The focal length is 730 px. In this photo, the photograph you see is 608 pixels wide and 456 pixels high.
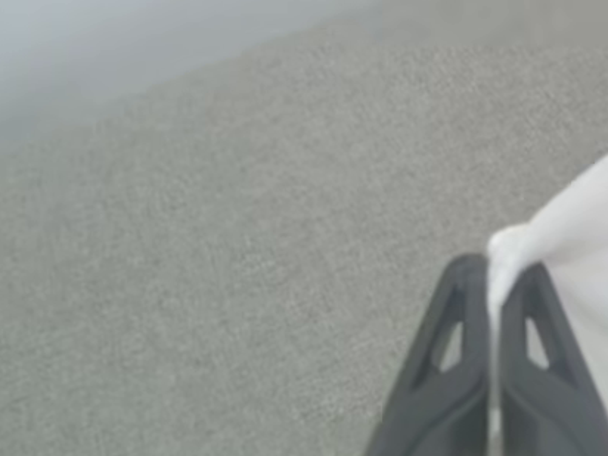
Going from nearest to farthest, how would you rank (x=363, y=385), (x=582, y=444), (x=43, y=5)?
(x=582, y=444) → (x=363, y=385) → (x=43, y=5)

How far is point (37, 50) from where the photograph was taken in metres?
0.60

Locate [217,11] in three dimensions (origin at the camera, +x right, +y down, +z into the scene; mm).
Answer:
(-64, -171, 606)

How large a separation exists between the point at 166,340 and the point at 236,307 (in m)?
0.03

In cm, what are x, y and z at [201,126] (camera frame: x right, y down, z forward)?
(-5.1, -5.4, 41.1)

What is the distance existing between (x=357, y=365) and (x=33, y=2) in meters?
0.40

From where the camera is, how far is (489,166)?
33.4cm

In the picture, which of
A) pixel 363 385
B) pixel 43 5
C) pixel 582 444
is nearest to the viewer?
pixel 582 444

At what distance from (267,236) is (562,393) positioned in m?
0.28

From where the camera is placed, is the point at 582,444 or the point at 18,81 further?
the point at 18,81

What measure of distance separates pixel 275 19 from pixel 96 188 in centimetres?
27.4

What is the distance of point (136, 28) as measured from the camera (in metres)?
0.60

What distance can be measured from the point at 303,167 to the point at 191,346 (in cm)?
9.9

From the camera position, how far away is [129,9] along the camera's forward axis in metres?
0.59

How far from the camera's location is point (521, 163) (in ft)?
1.08

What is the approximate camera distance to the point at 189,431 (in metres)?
0.31

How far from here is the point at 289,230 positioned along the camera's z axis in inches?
13.74

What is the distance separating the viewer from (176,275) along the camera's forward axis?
0.36 metres

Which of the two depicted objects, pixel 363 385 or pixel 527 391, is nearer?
pixel 527 391

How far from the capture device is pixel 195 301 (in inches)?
13.58

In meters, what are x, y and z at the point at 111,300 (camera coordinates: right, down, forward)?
(-0.082, 0.032, 0.360)

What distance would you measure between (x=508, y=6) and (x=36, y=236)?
0.27 m
